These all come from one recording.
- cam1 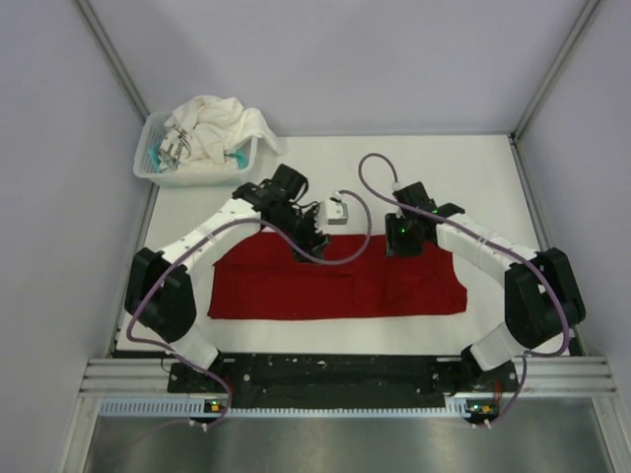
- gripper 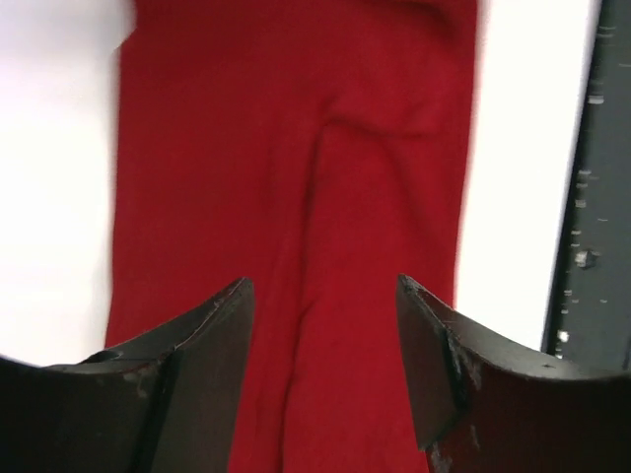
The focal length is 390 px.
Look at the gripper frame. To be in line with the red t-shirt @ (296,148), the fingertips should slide 0.019 meters to the left.
